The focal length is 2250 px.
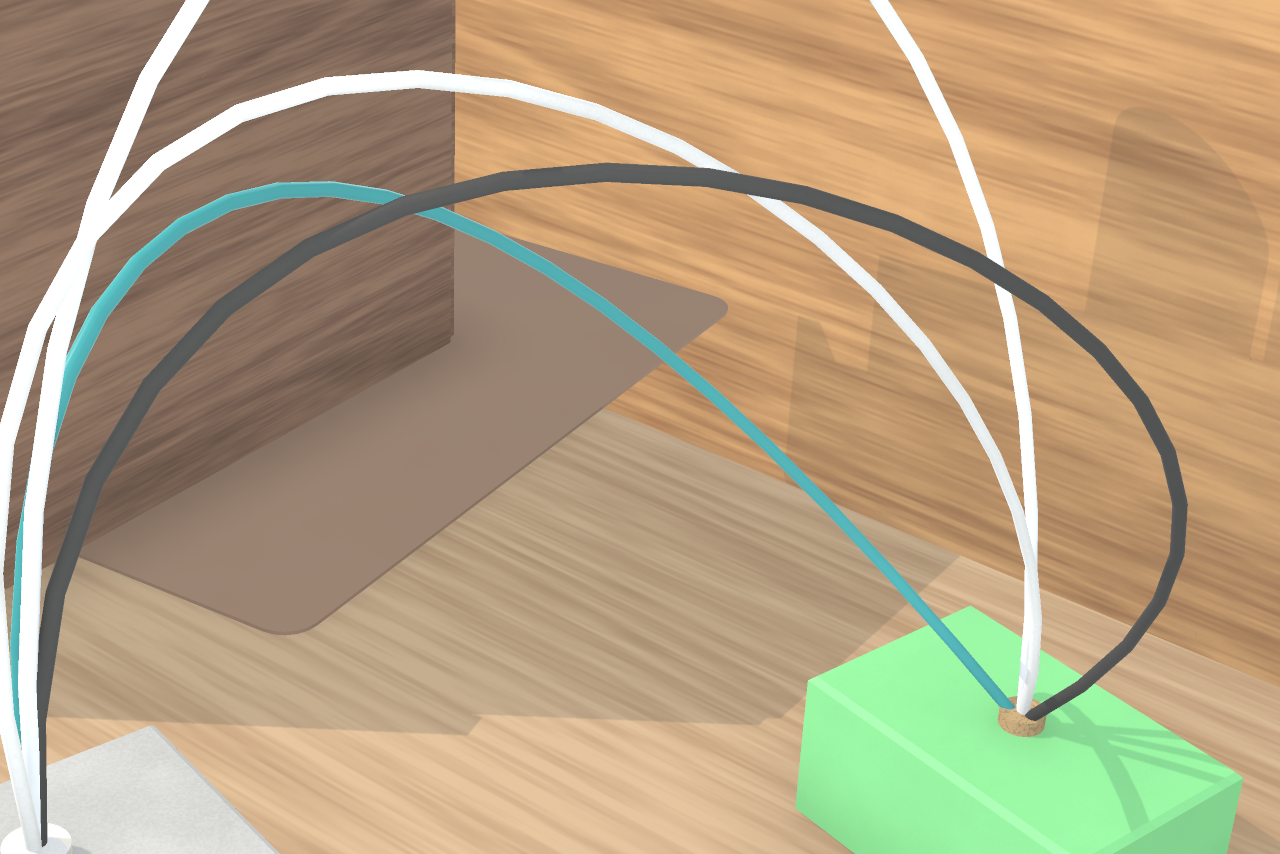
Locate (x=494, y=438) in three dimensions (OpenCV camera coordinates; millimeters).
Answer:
(-62, 5, 960)

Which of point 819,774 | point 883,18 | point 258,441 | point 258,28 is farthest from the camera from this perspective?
point 258,441

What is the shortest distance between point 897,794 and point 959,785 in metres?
0.030

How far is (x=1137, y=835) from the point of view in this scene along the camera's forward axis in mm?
662

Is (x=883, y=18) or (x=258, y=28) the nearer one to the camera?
(x=883, y=18)

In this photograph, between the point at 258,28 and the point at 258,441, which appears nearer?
the point at 258,28

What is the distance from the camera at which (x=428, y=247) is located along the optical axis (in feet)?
3.276

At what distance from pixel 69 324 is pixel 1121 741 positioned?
390mm

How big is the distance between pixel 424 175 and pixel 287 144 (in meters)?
0.095

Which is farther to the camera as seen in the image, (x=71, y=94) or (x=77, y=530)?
(x=71, y=94)

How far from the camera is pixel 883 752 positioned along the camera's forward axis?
704 mm

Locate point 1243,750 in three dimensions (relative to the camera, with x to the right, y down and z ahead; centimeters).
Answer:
(21.3, 11.4, 79.2)

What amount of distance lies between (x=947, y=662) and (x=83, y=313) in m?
0.343

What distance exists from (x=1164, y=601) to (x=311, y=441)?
0.436 meters

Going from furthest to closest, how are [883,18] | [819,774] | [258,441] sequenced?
[258,441]
[819,774]
[883,18]

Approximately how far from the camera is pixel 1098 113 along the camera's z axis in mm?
1183

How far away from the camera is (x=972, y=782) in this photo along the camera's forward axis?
67.9cm

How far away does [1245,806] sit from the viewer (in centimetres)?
76.5

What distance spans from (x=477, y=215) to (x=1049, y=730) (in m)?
0.862

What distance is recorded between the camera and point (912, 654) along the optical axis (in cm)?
73.7

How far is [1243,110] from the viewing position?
1.132 meters

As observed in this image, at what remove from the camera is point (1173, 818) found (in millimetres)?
671

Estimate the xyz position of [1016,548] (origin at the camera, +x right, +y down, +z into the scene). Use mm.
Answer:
(221, 71, 1322)
